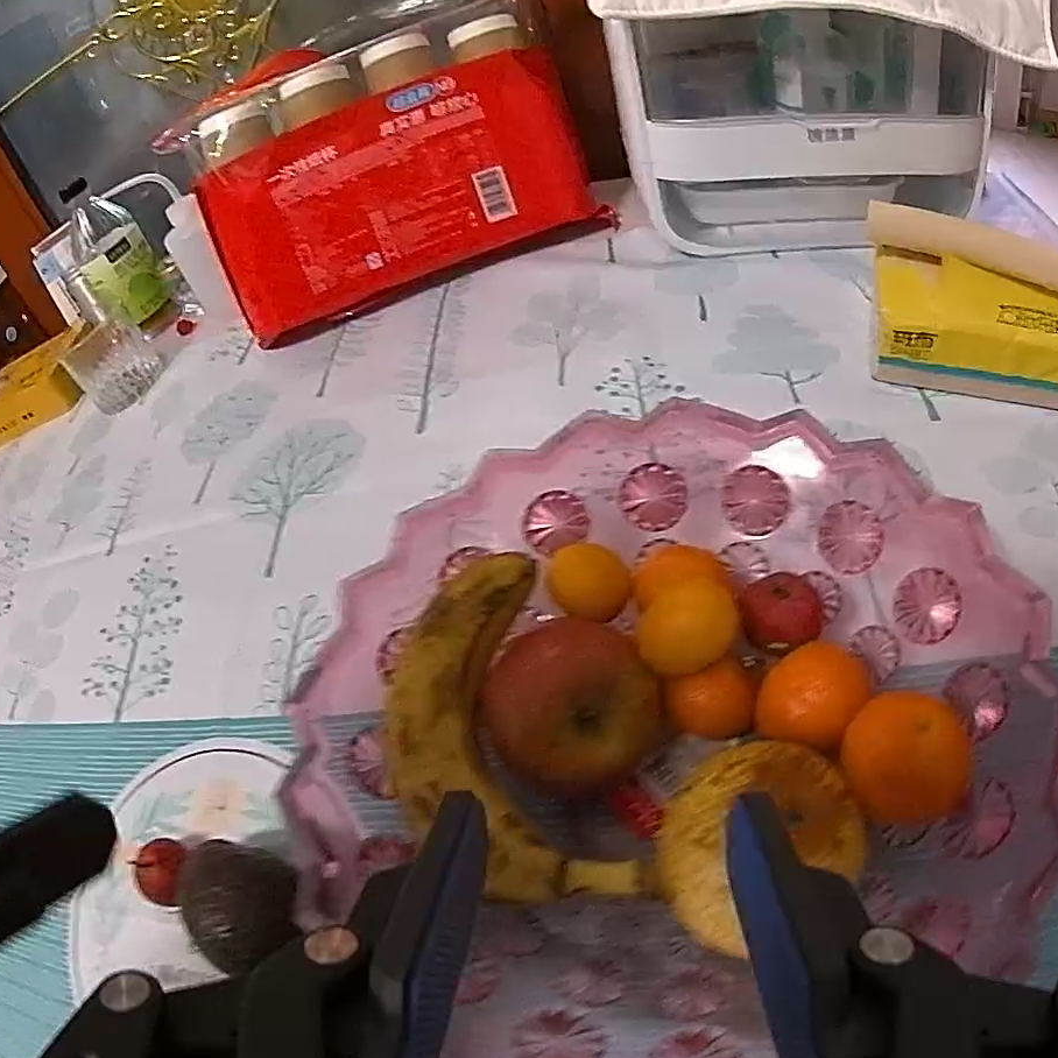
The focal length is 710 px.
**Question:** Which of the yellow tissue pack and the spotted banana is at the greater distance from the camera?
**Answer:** The yellow tissue pack.

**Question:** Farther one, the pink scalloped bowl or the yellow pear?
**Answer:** The pink scalloped bowl.

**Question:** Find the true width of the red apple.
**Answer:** ~63mm.

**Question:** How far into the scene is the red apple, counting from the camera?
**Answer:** ~242mm.

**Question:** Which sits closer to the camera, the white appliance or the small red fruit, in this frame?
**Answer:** The small red fruit.

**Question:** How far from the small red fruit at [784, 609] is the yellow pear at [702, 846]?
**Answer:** ~100mm.

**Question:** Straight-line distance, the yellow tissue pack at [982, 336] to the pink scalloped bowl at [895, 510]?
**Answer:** ~153mm.

